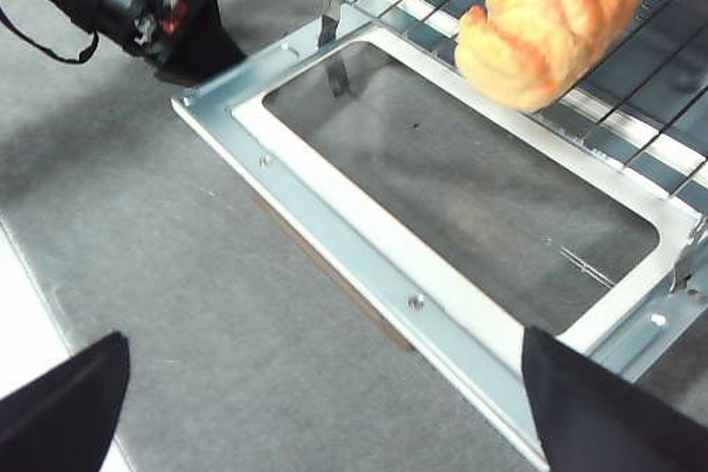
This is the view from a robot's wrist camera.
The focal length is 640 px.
> How far off are the gripper fingertips from the golden-orange bread at column 557, row 12?
roughly 22.8 centimetres
> How far are the pincers' tips from the oven at column 594, row 219?
Close to 28.1 centimetres.
